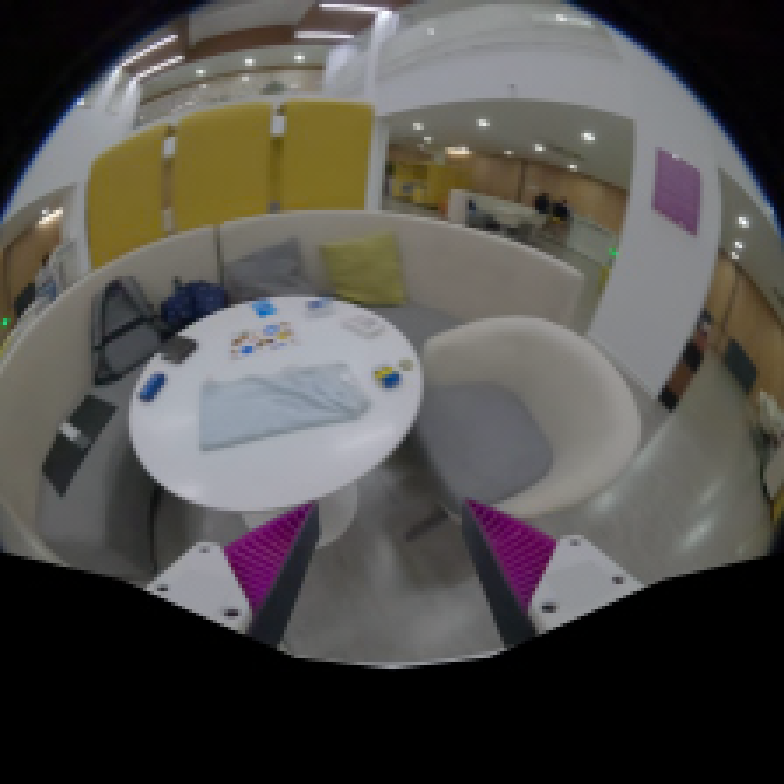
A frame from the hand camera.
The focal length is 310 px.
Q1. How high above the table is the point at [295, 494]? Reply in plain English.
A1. It's 0.000 metres up.

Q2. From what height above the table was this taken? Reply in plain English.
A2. The camera is at 0.495 metres.

